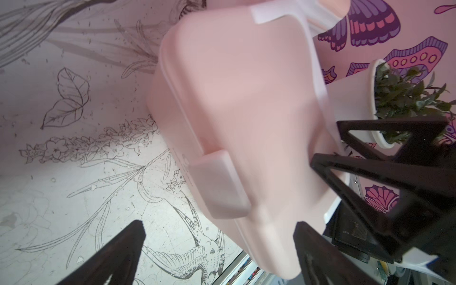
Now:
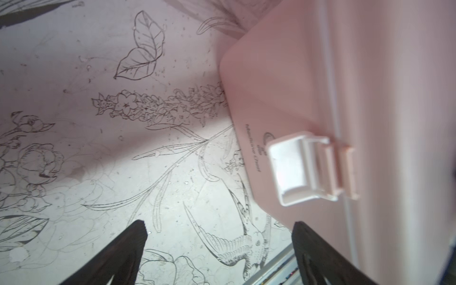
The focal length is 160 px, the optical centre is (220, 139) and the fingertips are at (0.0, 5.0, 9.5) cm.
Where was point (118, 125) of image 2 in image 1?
[49, 168]
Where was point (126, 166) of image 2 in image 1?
[61, 205]
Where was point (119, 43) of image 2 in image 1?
[43, 98]
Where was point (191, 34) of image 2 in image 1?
[115, 79]
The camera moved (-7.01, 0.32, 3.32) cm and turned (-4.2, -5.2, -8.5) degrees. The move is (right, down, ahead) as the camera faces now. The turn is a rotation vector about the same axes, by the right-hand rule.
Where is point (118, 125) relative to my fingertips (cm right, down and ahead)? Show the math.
In image 1: (49, 168)
Lens distortion: small
Corrected for the turn = (49, 168) rotated by (4.2, 5.2, 8.5) degrees = (77, 132)
Shift in x = 77 − 118 = -41 px
Pixels from centre = 77 − 220 = -143 px
Depth = (focal length × move right − pixels from centre × move ahead) / shift = (160 × (-7.01) − (-143) × 3.32) / (-41) = (-1121.6 − (-474.76)) / (-41) = -646.84 / (-41) = 15.8 cm
Right of the camera = (x − centre x) × depth / focal length = (118 − 220) × 15.8 / 160 = -10.1 cm
Down from the camera = (y − centre y) × depth / focal length = (125 − 139) × 15.8 / 160 = -1.4 cm
From the fingertips = (right, down, depth) − fingertips = (-10.1, -1.4, 15.8) − (0.0, 5.0, 9.5) = (-10.1, -6.4, 6.3) cm
If I closed now, would that point be between the fingertips? no
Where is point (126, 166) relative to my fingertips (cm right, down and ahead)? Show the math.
In image 1: (61, 205)
Lens distortion: small
Corrected for the turn = (61, 205) rotated by (4.2, 5.2, 8.5) degrees = (84, 167)
Shift in x = 84 − 126 = -42 px
Pixels from centre = 84 − 220 = -136 px
Depth = (focal length × move right − pixels from centre × move ahead) / shift = (160 × (-7.01) − (-136) × 3.32) / (-42) = (-1121.6 − (-451.52)) / (-42) = -670.08 / (-42) = 16.0 cm
Right of the camera ≈ -9.4 cm
Down from the camera ≈ 2.5 cm
From the fingertips = (right, down, depth) − fingertips = (-9.4, 2.5, 16.0) − (0.0, 5.0, 9.5) = (-9.4, -2.5, 6.5) cm
If I closed now, would that point be between the fingertips? no
